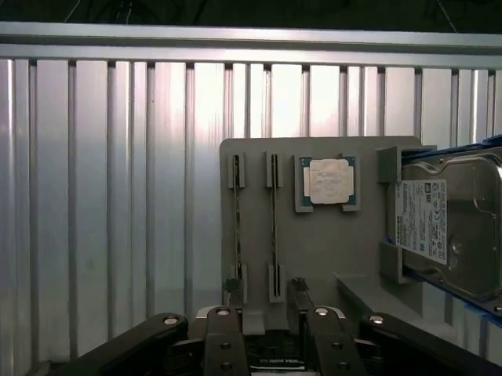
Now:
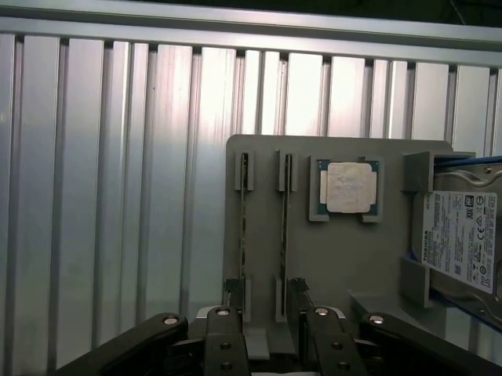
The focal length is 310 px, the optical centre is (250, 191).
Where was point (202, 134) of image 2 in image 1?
[198, 139]
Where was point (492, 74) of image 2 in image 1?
[453, 74]
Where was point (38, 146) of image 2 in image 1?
[53, 157]
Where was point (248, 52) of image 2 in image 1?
[235, 65]
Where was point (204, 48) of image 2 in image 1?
[196, 64]
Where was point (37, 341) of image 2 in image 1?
[60, 329]
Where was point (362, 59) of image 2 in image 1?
[337, 67]
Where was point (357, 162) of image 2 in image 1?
[335, 158]
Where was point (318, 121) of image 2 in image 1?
[301, 122]
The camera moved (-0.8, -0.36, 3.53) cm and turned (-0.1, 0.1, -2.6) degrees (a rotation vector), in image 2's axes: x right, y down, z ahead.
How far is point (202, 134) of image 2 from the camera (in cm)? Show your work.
Same point in image 1: (198, 139)
Lens distortion: small
Without the rotation = (198, 139) rotated by (0.1, -0.1, 2.6) degrees = (200, 136)
Shift in x = 200 - 202 = -2 px, too small to triangulate
Depth ≈ 28.1 cm
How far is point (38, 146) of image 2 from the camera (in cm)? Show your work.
Same point in image 1: (53, 157)
Lens distortion: small
Without the rotation = (53, 157) rotated by (0.1, -0.1, 2.6) degrees = (54, 147)
Shift in x = 54 - 38 = 16 px
Pixels from centre = 54 - 250 = -196 px
Depth = (focal length · move right - pixels from centre · move ahead) / shift = (310 · (-0.8) - (-196) · 3.53) / 16 = (-248 - (-691.88)) / 16 = 443.88 / 16 = 27.7 cm
